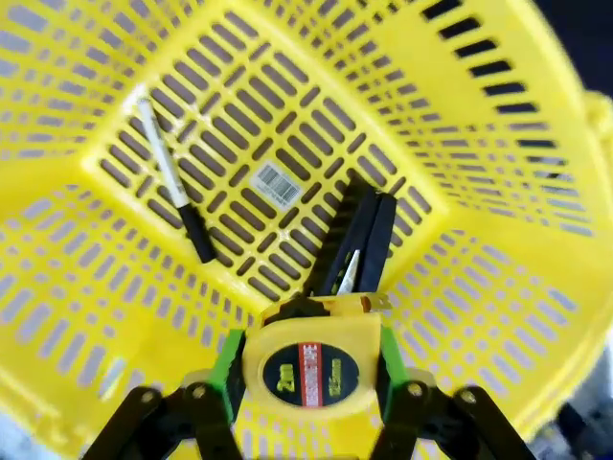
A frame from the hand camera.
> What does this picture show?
A gripper holds a tape measure over a yellow plastic basket that has a white and black marker and a dark object lying in it.
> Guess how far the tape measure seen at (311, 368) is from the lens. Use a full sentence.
Along the camera's viewing axis, the tape measure seen at (311, 368) is 12.1 centimeters out.
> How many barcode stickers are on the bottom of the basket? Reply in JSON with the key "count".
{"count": 1}
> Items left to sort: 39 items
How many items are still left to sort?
There are 39 items left to sort.
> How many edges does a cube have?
Twelve edges
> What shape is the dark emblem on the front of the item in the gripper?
The dark emblem is oval.
